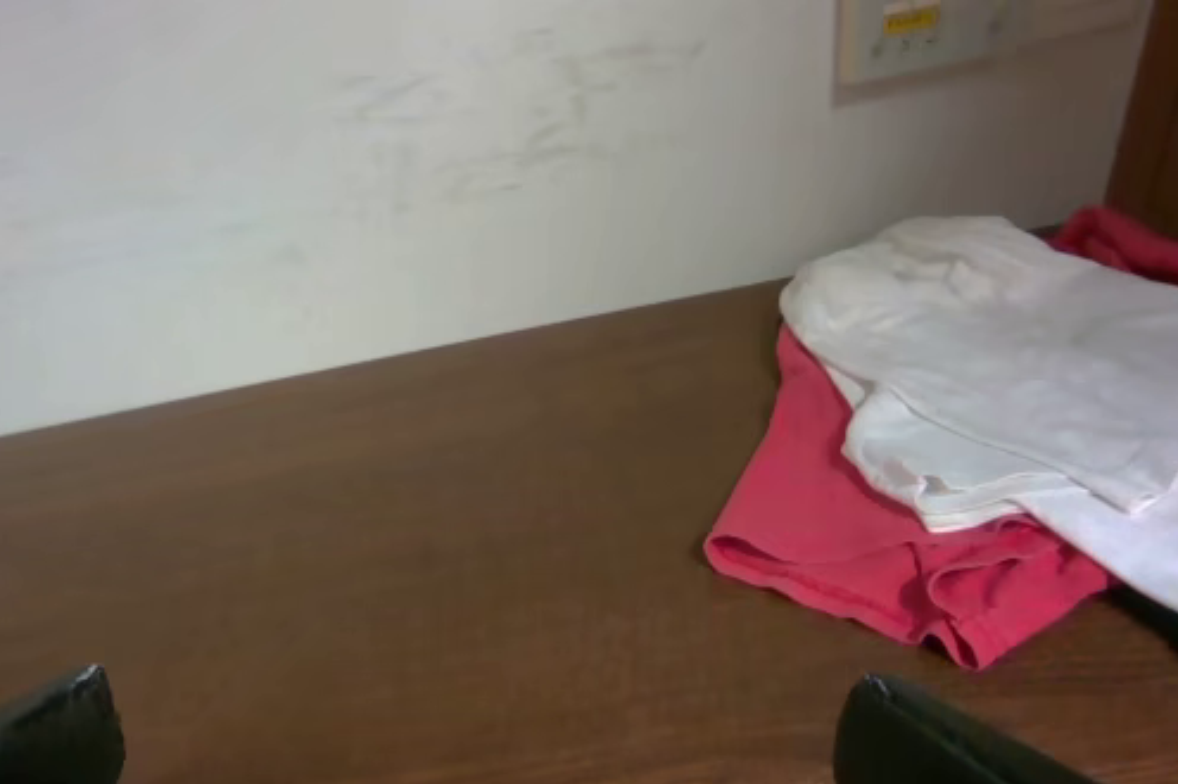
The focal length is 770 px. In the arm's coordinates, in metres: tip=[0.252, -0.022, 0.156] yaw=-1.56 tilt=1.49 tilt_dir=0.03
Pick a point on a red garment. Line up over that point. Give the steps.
Red garment: at (841, 535)
Spot straight below the gripper: below the image
Offset right in the image: about 0.136 m
Offset up in the image: about 0.215 m
Image right, in the arm's axes = (cos(yaw), sin(yaw)) = (cos(-1.56), sin(-1.56)) = (0.011, -1.000)
Image up, in the arm's axes = (-sin(yaw), cos(yaw)) = (1.000, 0.011)
Move = offset right * image right + offset up * image up = 0.136 * (0.011, -1.000) + 0.215 * (1.000, 0.011) = (0.216, -0.134) m
Target = tip + move = (0.252, -0.022) + (0.216, -0.134) = (0.468, -0.156) m
Distance to move = sqrt(0.216^2 + (-0.134)^2) = 0.254 m
Lined up before moving (within 0.02 m)? 0.254 >= 0.02, so no
